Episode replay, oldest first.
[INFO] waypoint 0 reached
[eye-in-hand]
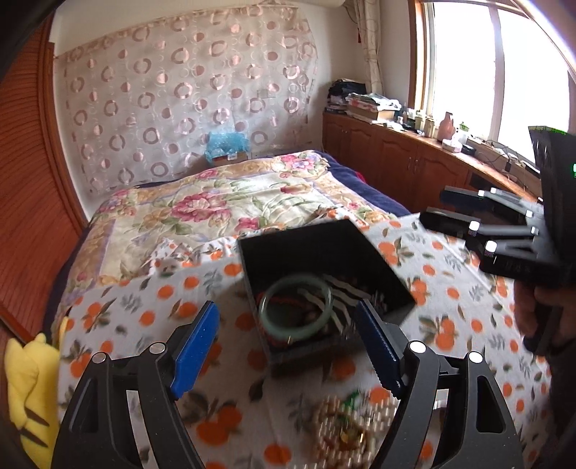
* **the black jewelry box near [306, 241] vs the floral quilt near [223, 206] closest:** black jewelry box
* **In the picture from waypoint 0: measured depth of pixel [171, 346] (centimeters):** 7
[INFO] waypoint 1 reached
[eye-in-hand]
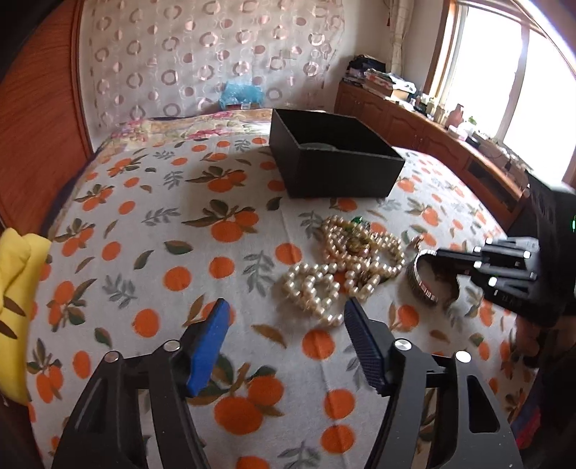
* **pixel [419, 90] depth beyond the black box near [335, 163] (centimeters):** 116
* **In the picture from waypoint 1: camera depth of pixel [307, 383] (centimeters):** 11
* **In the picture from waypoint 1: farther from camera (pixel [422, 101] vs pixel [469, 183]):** pixel [422, 101]
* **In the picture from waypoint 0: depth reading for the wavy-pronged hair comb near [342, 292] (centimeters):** 21
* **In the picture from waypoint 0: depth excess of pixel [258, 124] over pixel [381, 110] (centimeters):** 43
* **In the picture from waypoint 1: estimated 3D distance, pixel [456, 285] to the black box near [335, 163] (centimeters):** 18
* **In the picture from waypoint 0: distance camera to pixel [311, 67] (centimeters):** 156
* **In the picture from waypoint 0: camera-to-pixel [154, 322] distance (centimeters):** 20
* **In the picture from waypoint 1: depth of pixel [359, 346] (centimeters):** 9
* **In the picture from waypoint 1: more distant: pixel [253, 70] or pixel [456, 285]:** pixel [253, 70]
